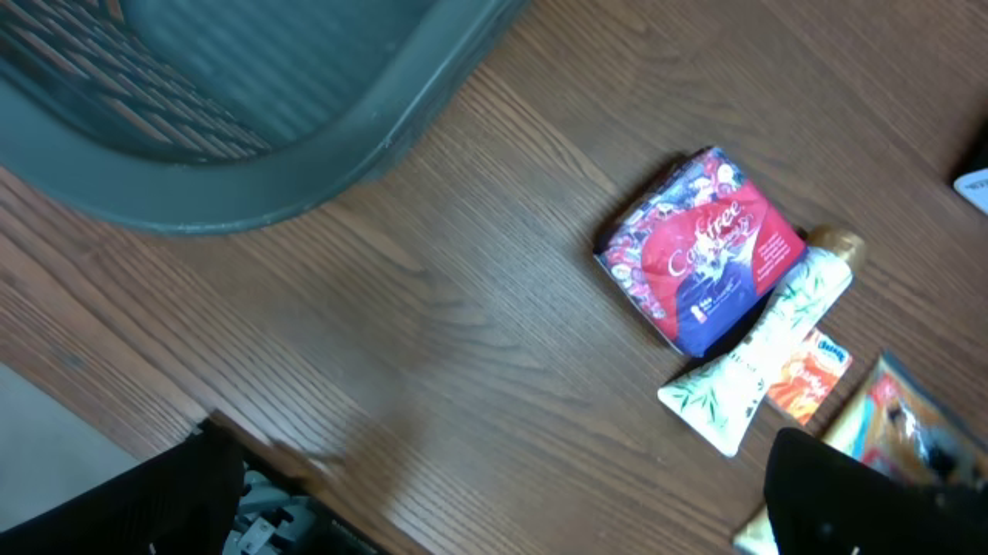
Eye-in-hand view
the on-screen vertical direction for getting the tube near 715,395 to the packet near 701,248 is up
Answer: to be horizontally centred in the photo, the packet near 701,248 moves left.
